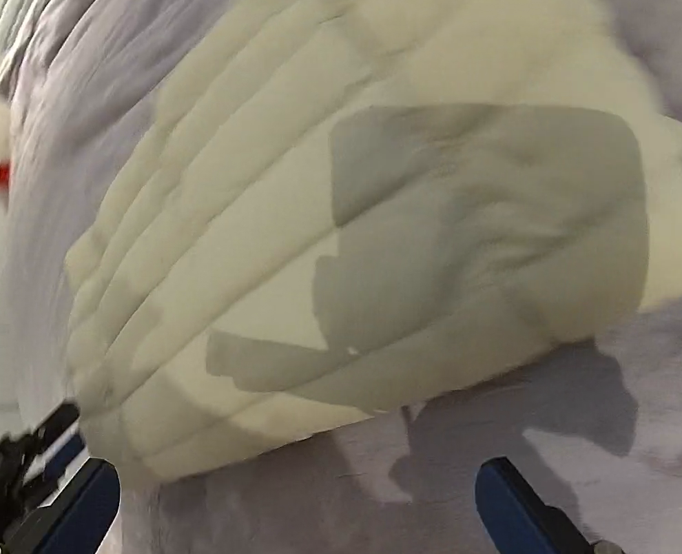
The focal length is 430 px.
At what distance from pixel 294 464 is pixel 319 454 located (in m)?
0.017

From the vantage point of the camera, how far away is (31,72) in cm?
88.2

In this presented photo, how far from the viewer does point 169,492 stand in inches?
10.03

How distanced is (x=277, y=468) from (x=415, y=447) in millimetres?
79

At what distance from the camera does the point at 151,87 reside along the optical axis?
1.075ft

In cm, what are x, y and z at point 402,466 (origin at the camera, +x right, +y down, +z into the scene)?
(2.5, 7.2, 15.0)

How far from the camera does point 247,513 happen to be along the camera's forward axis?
20.0 centimetres

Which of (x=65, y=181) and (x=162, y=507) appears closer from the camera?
(x=162, y=507)

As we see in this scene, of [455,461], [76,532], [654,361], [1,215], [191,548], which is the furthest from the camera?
[1,215]

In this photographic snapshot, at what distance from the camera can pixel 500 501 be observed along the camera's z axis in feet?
0.281

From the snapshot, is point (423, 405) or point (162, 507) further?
point (162, 507)

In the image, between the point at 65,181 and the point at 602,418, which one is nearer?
the point at 602,418

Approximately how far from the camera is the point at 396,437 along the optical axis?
0.504 ft

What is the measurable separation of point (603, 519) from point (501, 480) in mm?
57

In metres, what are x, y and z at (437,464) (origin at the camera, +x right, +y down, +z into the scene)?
(0.037, 0.067, 0.141)

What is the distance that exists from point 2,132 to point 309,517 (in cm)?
220.3

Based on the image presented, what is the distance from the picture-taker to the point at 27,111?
3.079ft

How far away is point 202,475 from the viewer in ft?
0.752

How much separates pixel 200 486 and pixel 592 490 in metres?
0.219

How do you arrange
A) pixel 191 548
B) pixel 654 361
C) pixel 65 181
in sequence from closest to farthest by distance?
pixel 654 361 < pixel 191 548 < pixel 65 181

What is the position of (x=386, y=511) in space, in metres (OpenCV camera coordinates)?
(0.020, 0.093, 0.151)

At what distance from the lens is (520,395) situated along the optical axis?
0.126 meters
